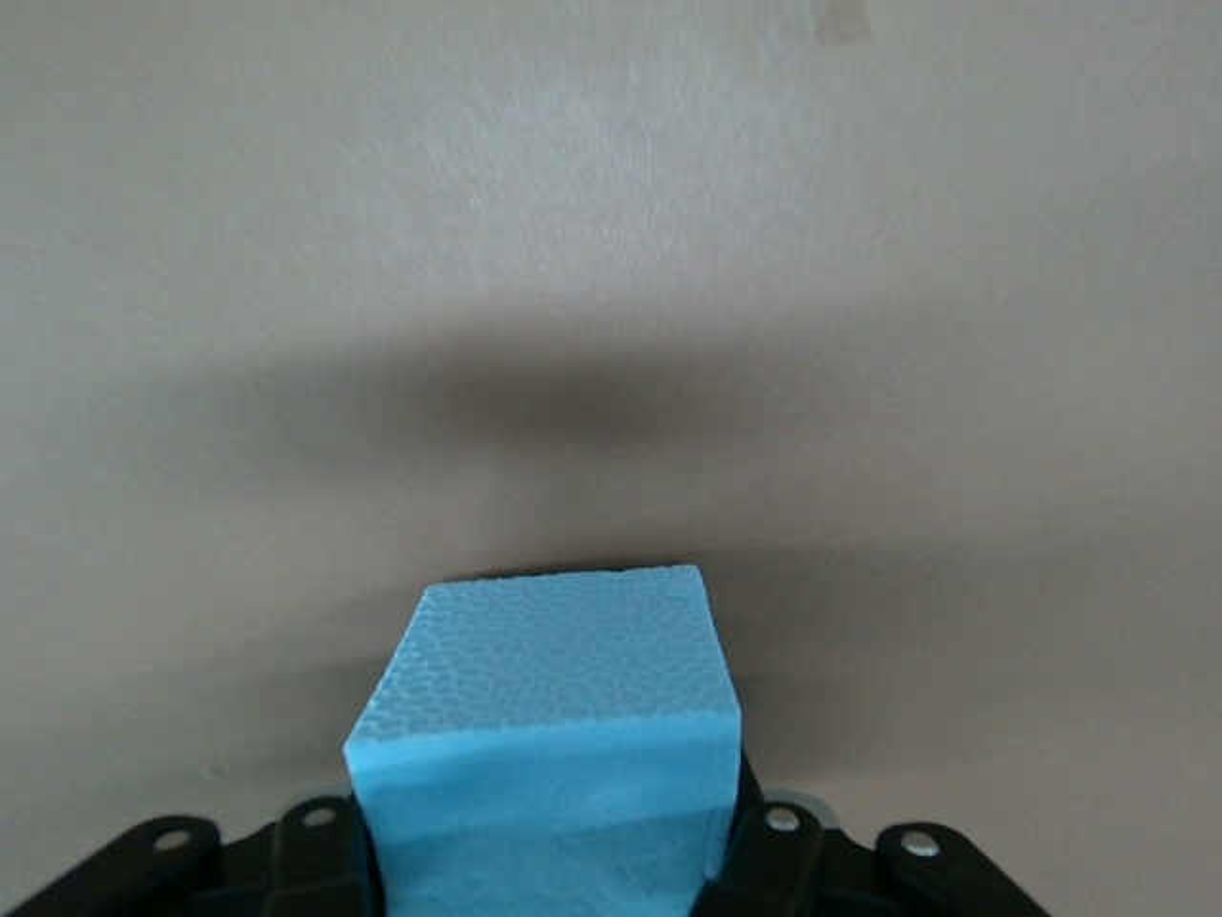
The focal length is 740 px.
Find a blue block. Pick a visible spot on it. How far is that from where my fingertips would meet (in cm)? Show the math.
Where the fingertips would meet: pixel (570, 746), depth: about 16.4 cm
Blue block: pixel (541, 749), depth: about 11.3 cm
Forward = object depth - fingertip depth = 11.3 - 16.4 = -5.1 cm
Right of the fingertips: about -0.1 cm
Down from the fingertips: about -1.9 cm
Distance = sqrt(forward^2 + right^2 + down^2) = sqrt((-5.1)^2 + (-0.1)^2 + (-1.9)^2) = 5.4 cm
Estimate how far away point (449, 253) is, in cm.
15.5
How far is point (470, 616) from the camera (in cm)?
15.0
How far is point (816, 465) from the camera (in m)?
0.171
